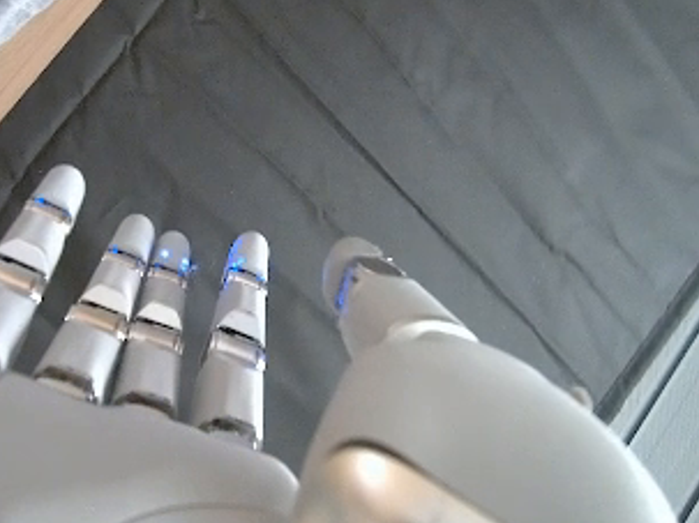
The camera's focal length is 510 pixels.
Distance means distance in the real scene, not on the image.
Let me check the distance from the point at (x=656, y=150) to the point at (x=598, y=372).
Approximately 28.8 centimetres

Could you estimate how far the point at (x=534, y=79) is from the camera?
Approximately 76.7 centimetres

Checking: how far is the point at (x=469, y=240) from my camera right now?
Approximately 72.2 centimetres

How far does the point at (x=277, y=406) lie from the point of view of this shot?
Approximately 60.1 centimetres

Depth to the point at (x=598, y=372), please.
Approximately 81.3 centimetres

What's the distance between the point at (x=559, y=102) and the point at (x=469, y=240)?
Approximately 21.1 centimetres

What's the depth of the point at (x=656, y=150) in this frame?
Approximately 85.3 centimetres

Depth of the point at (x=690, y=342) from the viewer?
Approximately 88.3 centimetres

